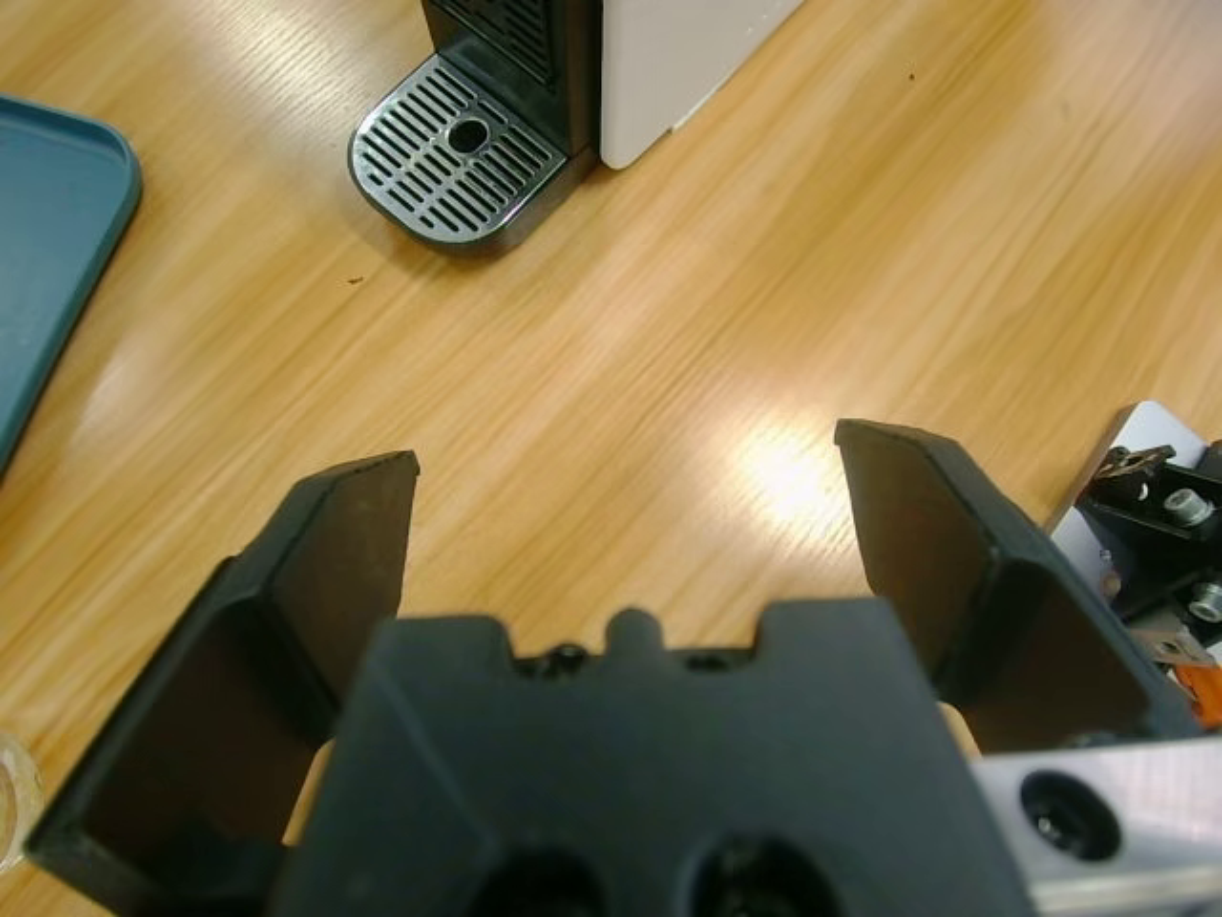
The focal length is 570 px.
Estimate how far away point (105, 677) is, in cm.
23.8
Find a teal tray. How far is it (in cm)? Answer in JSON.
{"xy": [69, 172], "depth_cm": 26.8}
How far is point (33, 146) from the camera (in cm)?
26.9
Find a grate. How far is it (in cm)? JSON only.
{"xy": [447, 161], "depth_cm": 25.7}
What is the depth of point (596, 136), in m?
0.261
